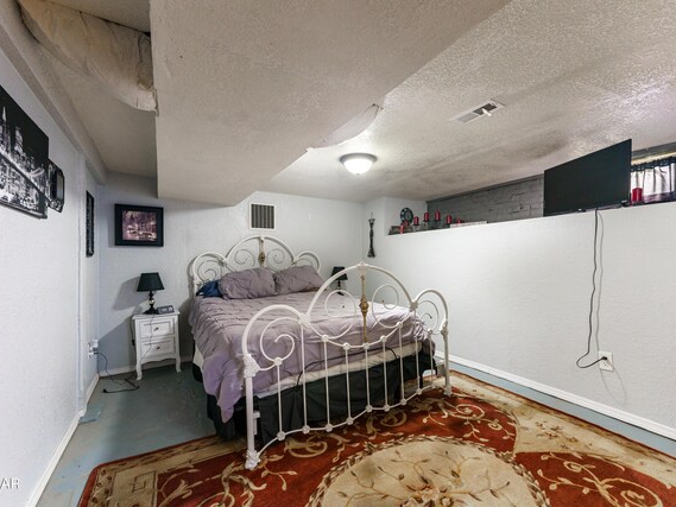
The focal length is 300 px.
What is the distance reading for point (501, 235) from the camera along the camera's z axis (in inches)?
118

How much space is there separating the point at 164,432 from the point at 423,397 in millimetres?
1997

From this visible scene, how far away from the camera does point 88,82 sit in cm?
166

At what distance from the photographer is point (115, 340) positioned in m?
3.32

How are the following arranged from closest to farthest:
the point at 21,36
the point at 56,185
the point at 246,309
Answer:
1. the point at 21,36
2. the point at 56,185
3. the point at 246,309

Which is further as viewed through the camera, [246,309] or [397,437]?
[246,309]

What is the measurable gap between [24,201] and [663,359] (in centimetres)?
380

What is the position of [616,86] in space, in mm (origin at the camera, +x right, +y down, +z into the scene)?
(1575, -947, 1636)

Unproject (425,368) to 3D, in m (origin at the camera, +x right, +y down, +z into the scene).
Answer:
(0.76, 0.99, 2.54)

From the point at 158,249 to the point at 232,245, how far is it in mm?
823

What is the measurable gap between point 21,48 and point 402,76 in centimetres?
153

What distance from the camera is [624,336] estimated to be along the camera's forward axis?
215cm

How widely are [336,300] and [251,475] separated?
191 cm

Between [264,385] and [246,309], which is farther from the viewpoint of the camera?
[246,309]

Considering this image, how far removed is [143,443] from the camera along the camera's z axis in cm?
202

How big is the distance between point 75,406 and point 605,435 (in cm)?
372

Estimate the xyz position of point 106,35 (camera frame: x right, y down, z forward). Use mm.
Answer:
(-941, -891, 1247)

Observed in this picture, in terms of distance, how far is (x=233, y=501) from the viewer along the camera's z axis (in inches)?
59.3

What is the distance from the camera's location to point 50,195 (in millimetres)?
1764

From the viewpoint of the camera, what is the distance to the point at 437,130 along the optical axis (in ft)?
7.28

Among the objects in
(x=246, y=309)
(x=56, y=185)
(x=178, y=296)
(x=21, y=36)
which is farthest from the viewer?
(x=178, y=296)

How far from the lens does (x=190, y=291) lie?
370cm

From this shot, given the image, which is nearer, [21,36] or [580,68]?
[21,36]
